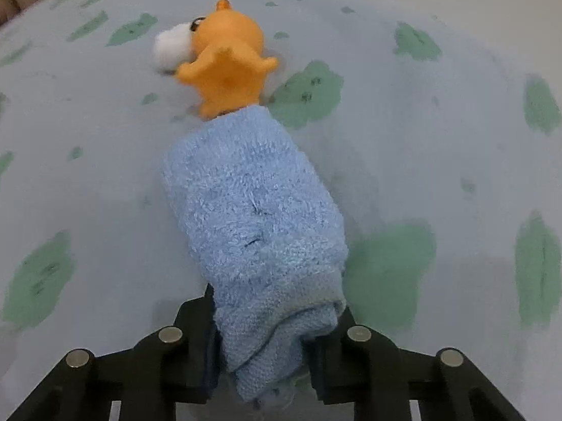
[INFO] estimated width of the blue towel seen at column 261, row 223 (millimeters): 51
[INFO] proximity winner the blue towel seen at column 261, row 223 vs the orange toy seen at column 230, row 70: blue towel
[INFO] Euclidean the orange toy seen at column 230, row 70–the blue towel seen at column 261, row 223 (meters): 0.101
